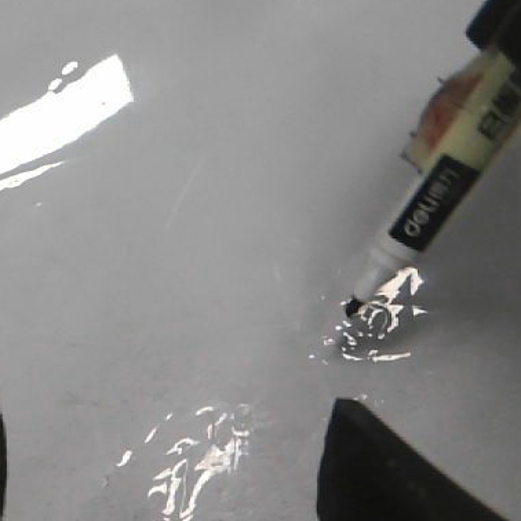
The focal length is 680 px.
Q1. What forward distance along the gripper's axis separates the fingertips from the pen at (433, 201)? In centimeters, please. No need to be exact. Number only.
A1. 9

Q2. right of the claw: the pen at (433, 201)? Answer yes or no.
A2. Yes

